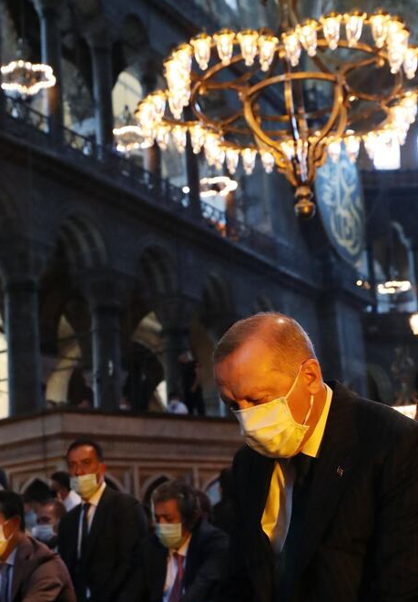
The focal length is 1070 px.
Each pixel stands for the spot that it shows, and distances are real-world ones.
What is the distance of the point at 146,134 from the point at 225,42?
150 centimetres

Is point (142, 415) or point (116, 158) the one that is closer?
point (142, 415)

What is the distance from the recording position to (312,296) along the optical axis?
22671 mm

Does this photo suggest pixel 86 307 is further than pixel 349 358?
No

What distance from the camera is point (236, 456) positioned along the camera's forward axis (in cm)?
229

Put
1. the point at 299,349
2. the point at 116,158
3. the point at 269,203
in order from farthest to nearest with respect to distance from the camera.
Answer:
the point at 269,203, the point at 116,158, the point at 299,349

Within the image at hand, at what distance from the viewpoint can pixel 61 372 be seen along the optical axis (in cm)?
1978

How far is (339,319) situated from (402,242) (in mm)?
5452

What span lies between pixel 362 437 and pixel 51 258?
13.4 meters

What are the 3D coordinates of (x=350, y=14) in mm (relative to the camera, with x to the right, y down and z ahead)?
(1224, -2491, 9531)

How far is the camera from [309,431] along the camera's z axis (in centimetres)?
205

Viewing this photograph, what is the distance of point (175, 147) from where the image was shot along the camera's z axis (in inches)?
803

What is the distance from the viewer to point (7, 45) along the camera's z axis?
58.8 feet

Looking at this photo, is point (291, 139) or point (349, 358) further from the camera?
point (349, 358)

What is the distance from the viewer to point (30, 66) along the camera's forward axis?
1499 centimetres

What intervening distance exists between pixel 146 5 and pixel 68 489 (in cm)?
1258

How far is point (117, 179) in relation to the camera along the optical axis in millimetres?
16442

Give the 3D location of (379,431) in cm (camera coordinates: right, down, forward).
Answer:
(32, 25, 205)

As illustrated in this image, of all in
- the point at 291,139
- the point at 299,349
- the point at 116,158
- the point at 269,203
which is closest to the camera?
the point at 299,349

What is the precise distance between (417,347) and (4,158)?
14.8 m

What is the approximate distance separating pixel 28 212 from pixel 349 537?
12.9 meters

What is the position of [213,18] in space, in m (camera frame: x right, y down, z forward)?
(0.08, -5.18, 20.03)

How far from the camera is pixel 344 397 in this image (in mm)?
2103
